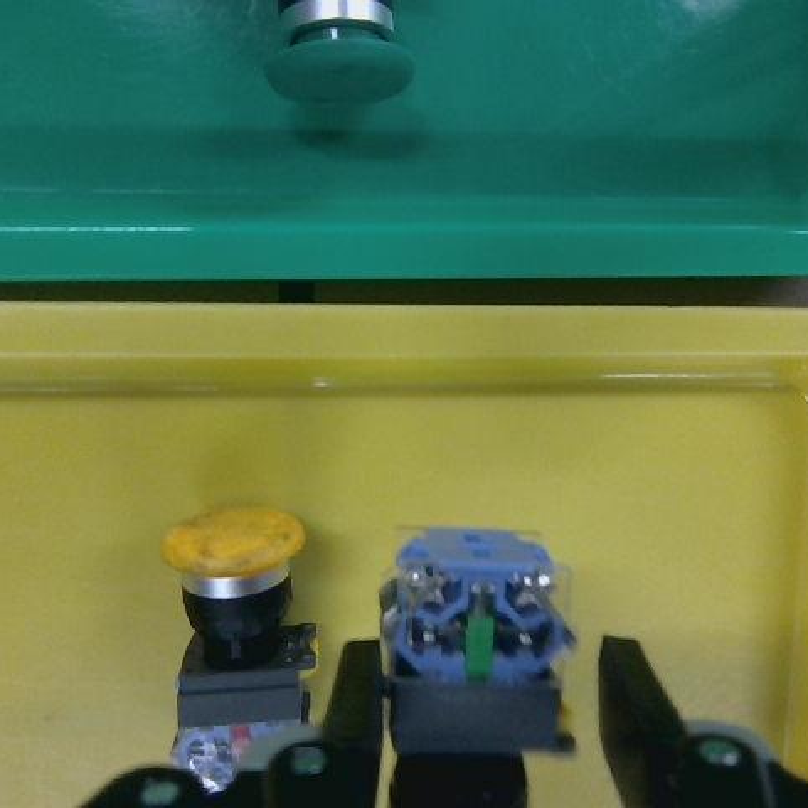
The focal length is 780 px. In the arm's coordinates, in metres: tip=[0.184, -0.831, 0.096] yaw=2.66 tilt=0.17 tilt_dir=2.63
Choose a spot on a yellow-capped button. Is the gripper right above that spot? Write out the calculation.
Yellow-capped button: pixel (233, 542)
Spot straight below the gripper: (492, 691)
Offset right in the image ≈ -0.055 m
Offset up in the image ≈ 0.019 m
Image right, in the arm's axes = (cos(yaw), sin(yaw)) = (cos(2.66), sin(2.66)) = (-0.886, 0.463)
Image up, in the arm's axes = (-sin(yaw), cos(yaw)) = (-0.463, -0.886)
Move = offset right × image right + offset up × image up = -0.055 × (-0.886, 0.463) + 0.019 × (-0.463, -0.886) = (0.040, -0.042) m
Target = tip + move = (0.184, -0.831) + (0.040, -0.042) = (0.224, -0.873) m
Length of the move = √(0.040² + (-0.042)²) = 0.058 m
Lined up (within 0.02 m)? 0.058 ≥ 0.02, so no
